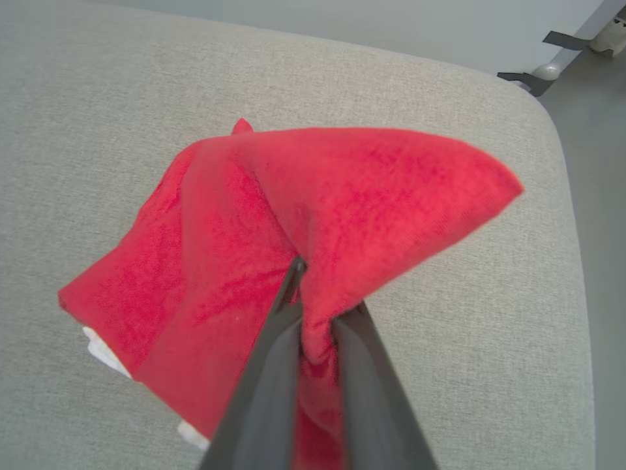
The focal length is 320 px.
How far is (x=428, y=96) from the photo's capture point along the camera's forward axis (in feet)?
1.058

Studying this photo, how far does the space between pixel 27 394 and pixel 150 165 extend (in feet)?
0.595

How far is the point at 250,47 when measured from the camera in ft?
1.057

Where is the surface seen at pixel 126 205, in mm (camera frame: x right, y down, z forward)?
(-144, -23, 242)

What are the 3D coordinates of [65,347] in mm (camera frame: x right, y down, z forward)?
(-169, 77, 210)

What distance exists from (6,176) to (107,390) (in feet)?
0.612

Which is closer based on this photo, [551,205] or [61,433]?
[61,433]

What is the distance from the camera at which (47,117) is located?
260 millimetres

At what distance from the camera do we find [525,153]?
0.317m

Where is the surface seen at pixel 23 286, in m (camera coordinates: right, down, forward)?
(-0.206, 0.037, 0.217)

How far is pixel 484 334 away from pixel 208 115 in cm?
29.0

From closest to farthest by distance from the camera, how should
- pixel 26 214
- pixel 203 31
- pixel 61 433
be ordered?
1. pixel 61 433
2. pixel 26 214
3. pixel 203 31

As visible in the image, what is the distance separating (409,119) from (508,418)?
259 mm

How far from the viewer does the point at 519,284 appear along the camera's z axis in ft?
0.872

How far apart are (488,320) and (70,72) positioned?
0.420m

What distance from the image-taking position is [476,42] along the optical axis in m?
0.514

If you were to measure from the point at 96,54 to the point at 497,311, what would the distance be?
16.73 inches

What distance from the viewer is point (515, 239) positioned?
27.9cm

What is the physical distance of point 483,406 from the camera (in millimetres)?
232

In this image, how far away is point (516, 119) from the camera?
0.336 meters

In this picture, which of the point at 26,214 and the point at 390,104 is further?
the point at 390,104

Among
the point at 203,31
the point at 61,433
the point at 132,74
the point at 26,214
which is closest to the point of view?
the point at 61,433

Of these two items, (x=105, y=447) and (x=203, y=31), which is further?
(x=203, y=31)
